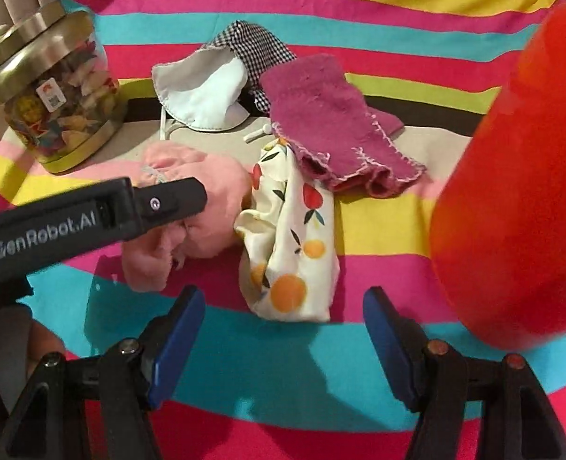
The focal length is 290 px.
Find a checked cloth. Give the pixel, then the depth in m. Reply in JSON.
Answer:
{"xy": [252, 42], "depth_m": 0.219}

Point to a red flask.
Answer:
[553, 201]

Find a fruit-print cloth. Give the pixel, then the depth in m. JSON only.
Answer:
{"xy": [290, 248], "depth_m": 0.151}

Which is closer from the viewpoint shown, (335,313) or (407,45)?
(335,313)

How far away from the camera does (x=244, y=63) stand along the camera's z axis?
221 millimetres

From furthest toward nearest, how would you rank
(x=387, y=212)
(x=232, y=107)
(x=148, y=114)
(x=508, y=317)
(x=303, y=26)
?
1. (x=303, y=26)
2. (x=148, y=114)
3. (x=232, y=107)
4. (x=387, y=212)
5. (x=508, y=317)

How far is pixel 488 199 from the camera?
103 millimetres

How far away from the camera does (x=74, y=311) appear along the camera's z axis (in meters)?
0.171

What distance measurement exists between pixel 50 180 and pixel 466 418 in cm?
42.3

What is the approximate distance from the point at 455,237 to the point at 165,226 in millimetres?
149

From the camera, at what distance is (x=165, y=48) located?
32.6cm

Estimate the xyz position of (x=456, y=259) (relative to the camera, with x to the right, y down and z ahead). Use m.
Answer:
(0.091, 0.017, 0.132)

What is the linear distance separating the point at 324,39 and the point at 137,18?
300mm

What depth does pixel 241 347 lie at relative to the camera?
155 millimetres

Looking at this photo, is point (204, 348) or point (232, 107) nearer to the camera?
point (204, 348)

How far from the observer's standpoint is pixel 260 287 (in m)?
0.144

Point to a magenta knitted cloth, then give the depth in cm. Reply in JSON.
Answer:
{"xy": [327, 121], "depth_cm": 21.9}

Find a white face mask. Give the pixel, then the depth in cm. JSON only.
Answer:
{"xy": [205, 93], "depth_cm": 23.8}

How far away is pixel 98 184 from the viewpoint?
0.244 feet

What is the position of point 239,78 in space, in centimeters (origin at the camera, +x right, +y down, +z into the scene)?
(-3.8, -12.9, 22.2)

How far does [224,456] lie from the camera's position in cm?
12.3

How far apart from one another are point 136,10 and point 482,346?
1.932 ft
